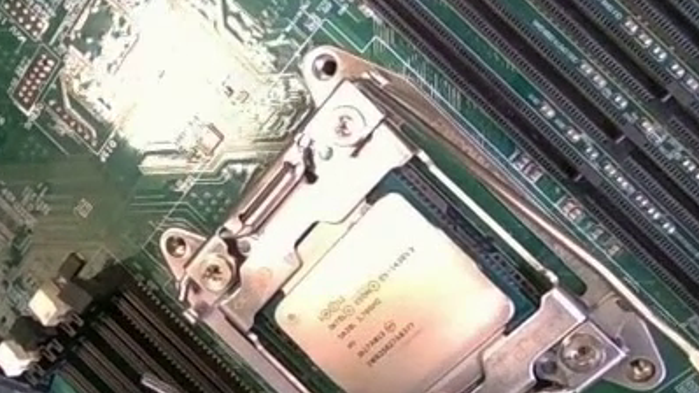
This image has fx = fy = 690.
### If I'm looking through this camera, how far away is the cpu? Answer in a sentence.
As far as I can tell, the cpu is 15.3 centimeters from the camera.

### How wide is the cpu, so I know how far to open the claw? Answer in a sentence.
The real width of the cpu is roughly 4.2 centimeters.

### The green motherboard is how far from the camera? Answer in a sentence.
Relative to the camera, the green motherboard sits at a depth of 16.7 centimeters.

